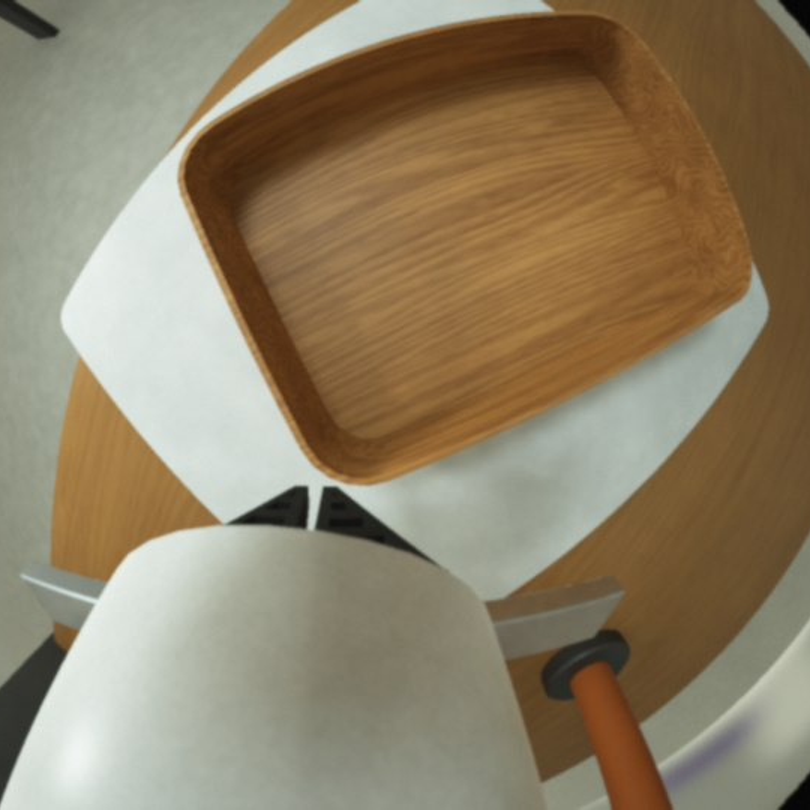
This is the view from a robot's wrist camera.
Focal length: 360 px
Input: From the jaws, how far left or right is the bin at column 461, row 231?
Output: Approximately 7.0 cm to the right.
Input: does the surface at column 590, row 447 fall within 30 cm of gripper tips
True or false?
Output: True.
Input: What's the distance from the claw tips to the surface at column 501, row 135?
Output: I estimate 21.2 cm.
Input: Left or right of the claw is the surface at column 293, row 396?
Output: The surface at column 293, row 396? left.
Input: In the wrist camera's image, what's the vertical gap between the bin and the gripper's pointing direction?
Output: Estimate: 8.3 cm up.
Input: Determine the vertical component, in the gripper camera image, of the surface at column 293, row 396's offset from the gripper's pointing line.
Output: Estimate: 0.6 cm up.
